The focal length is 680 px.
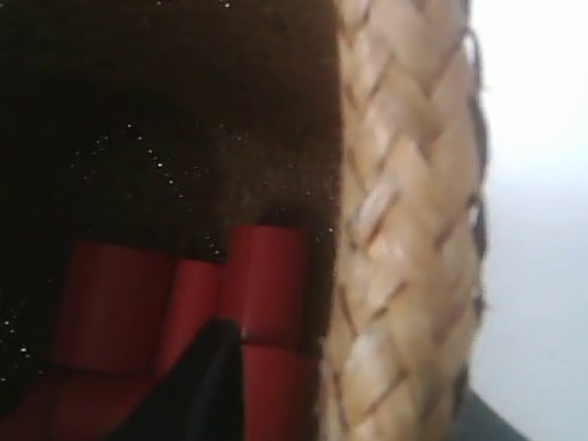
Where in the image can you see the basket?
[409, 212]

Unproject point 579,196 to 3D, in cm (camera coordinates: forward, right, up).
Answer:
(38.0, 16.0, 1.4)

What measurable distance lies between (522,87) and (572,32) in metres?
0.050

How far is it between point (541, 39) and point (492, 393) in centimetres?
21.4

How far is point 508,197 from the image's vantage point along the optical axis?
0.382 meters

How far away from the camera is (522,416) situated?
347 mm

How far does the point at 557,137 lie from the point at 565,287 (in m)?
0.088

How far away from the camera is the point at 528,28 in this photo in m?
0.415

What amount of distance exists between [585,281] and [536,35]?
6.06 inches

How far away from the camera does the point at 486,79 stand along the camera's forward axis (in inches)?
16.02

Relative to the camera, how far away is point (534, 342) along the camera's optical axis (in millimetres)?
358

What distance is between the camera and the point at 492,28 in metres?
0.416

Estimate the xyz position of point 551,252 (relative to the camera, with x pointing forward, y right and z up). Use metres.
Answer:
(0.372, 0.141, -0.018)

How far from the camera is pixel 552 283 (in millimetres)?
366

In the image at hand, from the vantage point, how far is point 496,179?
0.387m
